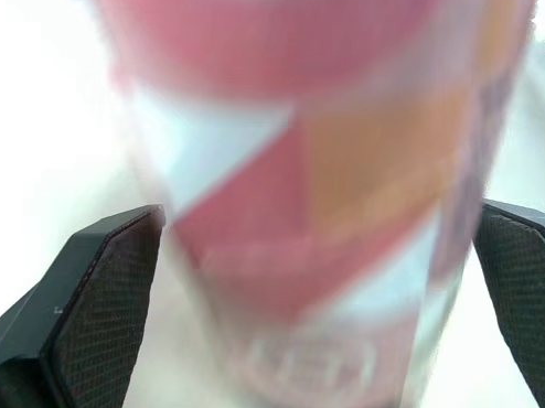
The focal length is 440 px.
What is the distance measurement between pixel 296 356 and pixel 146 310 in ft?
0.102

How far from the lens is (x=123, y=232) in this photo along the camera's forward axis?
7.8 centimetres

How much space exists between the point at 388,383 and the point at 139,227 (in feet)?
0.206

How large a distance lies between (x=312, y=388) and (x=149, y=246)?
4.7cm

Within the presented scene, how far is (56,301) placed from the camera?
6.4 cm

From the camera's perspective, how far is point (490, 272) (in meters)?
0.086

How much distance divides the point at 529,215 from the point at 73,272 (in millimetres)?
79

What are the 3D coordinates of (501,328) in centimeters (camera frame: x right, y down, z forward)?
(4.5, 2.4, 8.4)

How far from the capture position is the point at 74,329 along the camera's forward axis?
0.208 ft

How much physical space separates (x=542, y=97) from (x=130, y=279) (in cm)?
20.9

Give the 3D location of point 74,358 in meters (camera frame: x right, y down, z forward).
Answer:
(-0.028, 0.022, 0.063)

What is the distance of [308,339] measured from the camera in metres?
0.082

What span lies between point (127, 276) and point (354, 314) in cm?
4.1

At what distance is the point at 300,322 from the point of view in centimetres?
7.8

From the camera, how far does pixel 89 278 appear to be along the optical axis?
68 millimetres

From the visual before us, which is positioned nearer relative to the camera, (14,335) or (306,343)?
(14,335)

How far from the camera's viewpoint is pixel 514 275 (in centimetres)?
7.9

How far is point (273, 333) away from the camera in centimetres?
8.4

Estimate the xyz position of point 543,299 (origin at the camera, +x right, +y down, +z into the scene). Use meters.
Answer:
(0.045, 0.016, 0.071)
